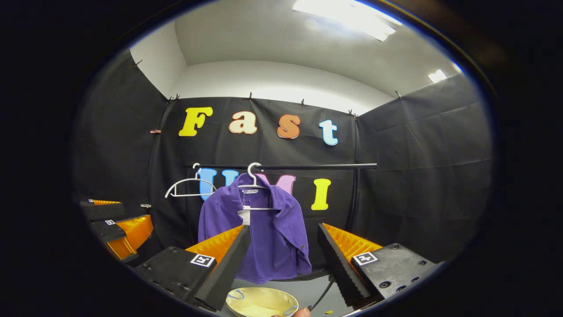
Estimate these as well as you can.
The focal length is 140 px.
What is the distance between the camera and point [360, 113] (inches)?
56.2
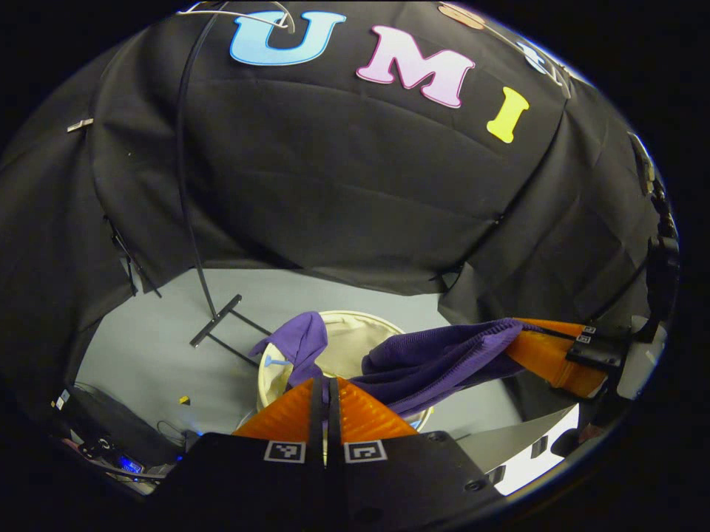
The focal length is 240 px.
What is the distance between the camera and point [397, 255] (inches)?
42.6
